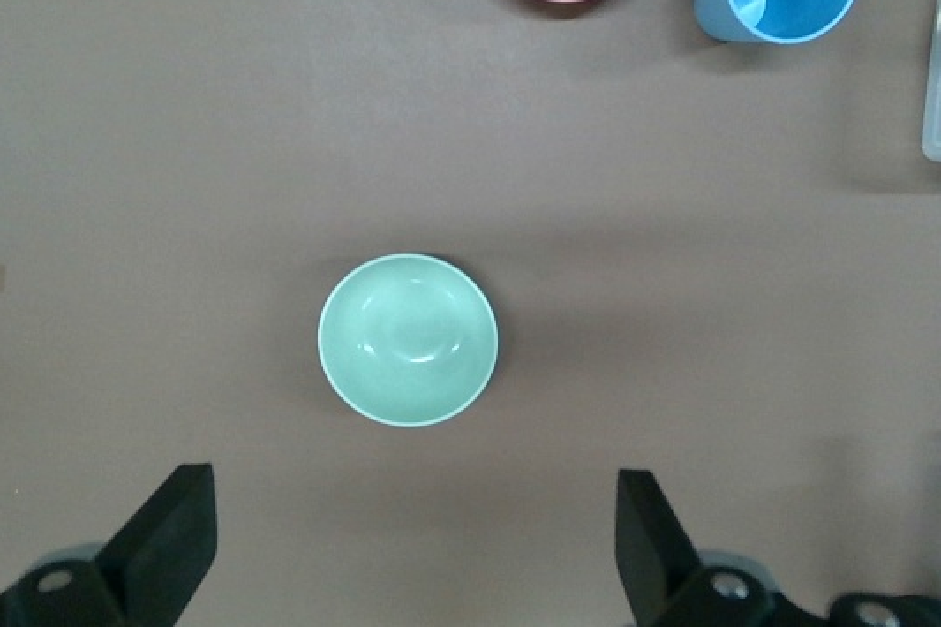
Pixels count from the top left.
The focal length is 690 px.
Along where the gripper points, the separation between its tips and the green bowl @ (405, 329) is 15.3in.
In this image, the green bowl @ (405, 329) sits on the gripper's left.
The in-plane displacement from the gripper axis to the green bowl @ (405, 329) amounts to 1.4in left and 2.5in down.
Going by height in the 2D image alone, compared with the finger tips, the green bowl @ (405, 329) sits higher.
